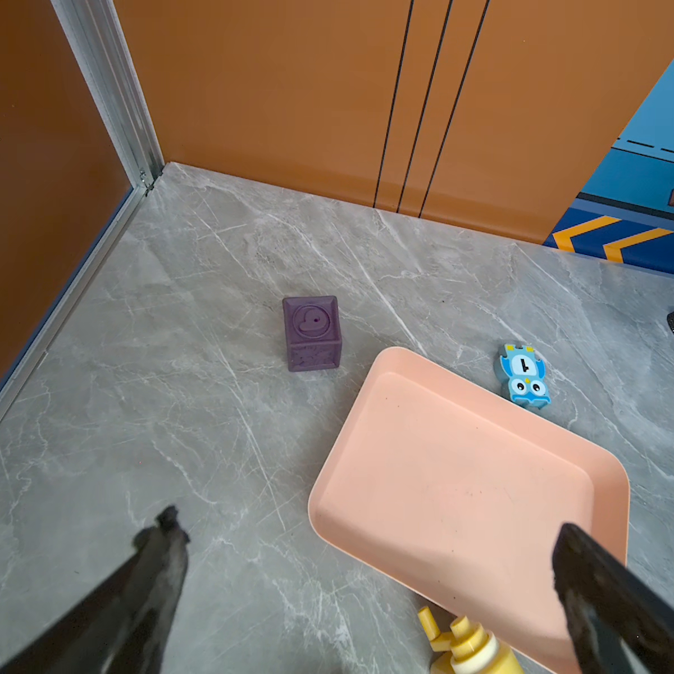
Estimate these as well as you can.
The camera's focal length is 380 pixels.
If the dark purple cube @ (310,332) were shoved sideways into the small blue cartoon-faced toy @ (524,377), which side of the dark purple cube @ (310,332) would take the hit, left or right, as the camera sees it? -> Right
To nest the small blue cartoon-faced toy @ (524,377) onto the dark purple cube @ (310,332), which horizontal direction must the small blue cartoon-faced toy @ (524,377) move as the camera sees it: left or right? -> Left
